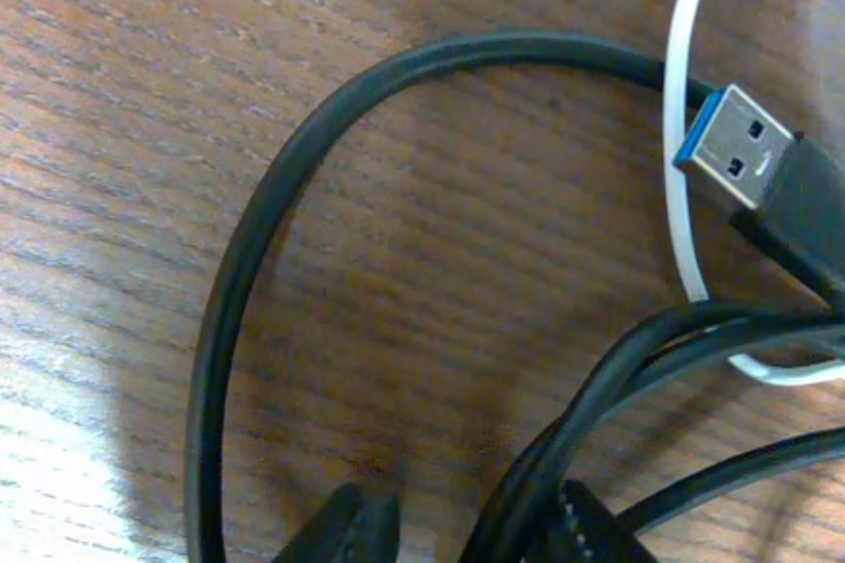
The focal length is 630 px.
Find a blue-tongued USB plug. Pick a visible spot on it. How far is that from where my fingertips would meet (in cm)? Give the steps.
Where the fingertips would meet: at (448, 522), depth: about 9.5 cm
Blue-tongued USB plug: at (739, 147), depth: about 8.9 cm
Ahead = object depth - fingertip depth = 8.9 - 9.5 = -0.6 cm
Right of the fingertips: about 4.2 cm
Down from the fingertips: about -5.6 cm
Distance = sqrt(ahead^2 + right^2 + down^2) = sqrt((-0.6)^2 + 4.2^2 + (-5.6)^2) = 7.0 cm
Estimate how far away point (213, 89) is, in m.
0.09
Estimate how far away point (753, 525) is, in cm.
11.3
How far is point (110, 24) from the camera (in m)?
0.08
